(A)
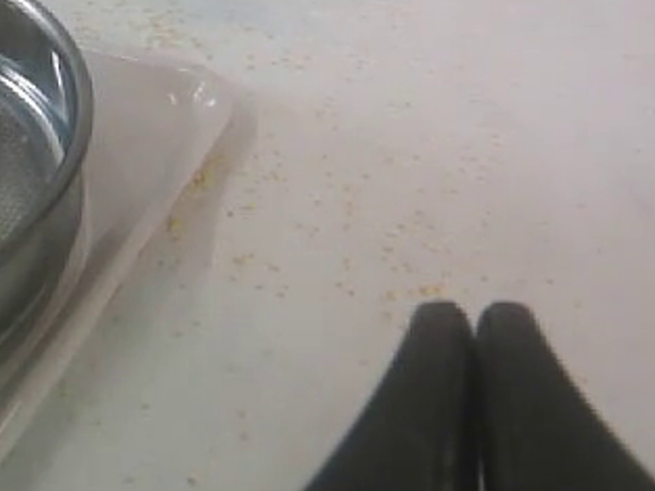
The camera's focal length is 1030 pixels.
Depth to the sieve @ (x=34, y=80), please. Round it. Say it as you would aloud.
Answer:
fifteen inches
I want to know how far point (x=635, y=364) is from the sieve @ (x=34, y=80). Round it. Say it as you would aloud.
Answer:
nine inches
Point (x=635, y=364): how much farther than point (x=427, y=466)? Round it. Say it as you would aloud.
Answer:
nine inches
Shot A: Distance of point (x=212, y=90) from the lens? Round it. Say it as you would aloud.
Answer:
sixteen inches
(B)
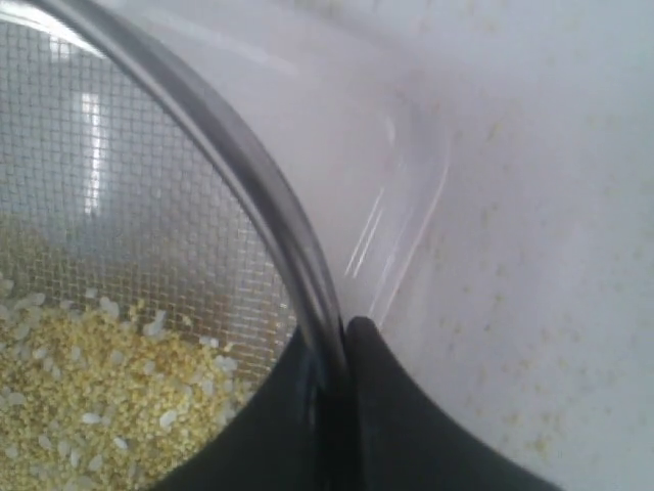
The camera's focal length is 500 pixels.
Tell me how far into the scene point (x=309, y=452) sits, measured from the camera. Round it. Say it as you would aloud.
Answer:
three inches
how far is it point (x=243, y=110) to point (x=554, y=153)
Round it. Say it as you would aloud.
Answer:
four inches
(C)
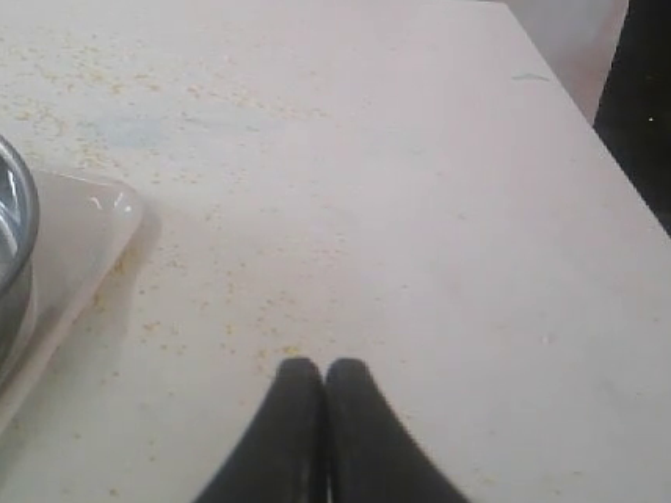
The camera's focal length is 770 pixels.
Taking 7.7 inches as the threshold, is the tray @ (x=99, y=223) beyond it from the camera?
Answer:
yes
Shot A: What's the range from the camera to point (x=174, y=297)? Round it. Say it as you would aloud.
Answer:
thirteen inches
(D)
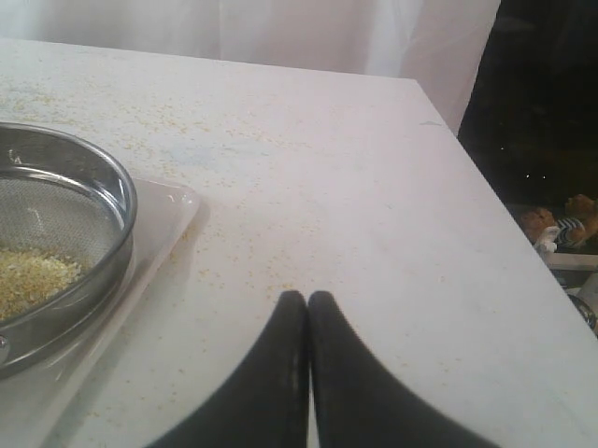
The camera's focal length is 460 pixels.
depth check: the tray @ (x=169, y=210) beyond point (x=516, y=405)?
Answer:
yes
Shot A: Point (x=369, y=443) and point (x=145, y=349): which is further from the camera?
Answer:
point (x=145, y=349)
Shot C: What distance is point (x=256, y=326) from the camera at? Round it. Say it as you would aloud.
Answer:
fourteen inches
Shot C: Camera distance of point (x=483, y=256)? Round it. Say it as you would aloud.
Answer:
sixteen inches
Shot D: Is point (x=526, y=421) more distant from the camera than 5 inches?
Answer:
yes
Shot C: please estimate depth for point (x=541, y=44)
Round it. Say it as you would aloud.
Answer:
thirty-two inches
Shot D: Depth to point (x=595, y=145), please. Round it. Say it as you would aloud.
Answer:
eighty inches
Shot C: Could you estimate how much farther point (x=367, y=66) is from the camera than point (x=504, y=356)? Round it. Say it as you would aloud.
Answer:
nine inches
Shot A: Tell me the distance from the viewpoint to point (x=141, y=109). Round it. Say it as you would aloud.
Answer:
sixteen inches
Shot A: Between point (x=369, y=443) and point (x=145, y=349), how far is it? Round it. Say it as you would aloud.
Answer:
nine inches
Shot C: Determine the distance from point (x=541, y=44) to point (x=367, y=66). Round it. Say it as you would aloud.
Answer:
twelve inches
